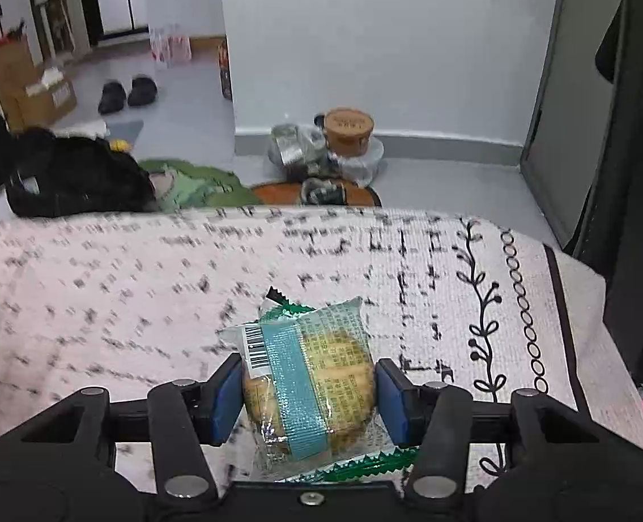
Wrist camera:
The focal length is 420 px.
Check which of point (x=152, y=63) and point (x=456, y=362) is farther from the camera. point (x=152, y=63)
How far is point (x=456, y=362) to point (x=226, y=9)? 114 centimetres
Tell me which of point (x=226, y=9) and point (x=214, y=297) is more distant from the lens. point (x=226, y=9)
What's the range from the camera to point (x=183, y=345)? 23 centimetres
What's the z-distance of point (x=5, y=108) from the camera? 139 centimetres
